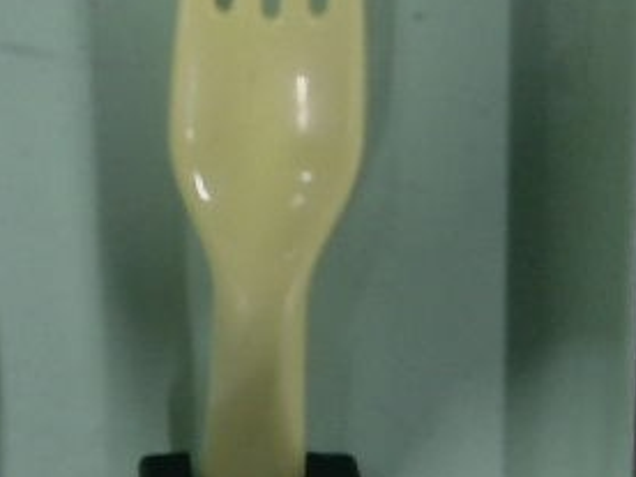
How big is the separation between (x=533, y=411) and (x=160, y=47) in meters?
0.077

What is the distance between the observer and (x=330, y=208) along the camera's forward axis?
0.147 m

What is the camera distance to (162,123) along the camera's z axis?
0.150 m

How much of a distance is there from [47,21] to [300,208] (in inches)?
1.71

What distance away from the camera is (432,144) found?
15.7 cm

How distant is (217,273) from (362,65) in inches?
1.36

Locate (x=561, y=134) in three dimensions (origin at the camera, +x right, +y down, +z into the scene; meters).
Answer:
(0.034, -0.015, 0.159)

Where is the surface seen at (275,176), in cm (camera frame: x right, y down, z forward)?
(-0.6, -0.8, 14.5)

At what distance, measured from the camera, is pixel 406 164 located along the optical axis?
157mm

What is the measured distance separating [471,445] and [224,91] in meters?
0.067

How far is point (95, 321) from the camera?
0.509 feet

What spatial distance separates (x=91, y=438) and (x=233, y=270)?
0.036 m

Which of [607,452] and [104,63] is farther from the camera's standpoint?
[607,452]

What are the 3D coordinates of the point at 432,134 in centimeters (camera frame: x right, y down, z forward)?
(1.6, -1.5, 15.7)

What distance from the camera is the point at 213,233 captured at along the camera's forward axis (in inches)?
5.71

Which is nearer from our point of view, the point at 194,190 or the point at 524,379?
the point at 194,190

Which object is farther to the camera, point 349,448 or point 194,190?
point 349,448

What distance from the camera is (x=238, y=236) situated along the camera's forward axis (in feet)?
0.476

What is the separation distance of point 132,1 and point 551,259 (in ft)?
0.235

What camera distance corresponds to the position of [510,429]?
169mm

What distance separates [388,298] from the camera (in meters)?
0.162
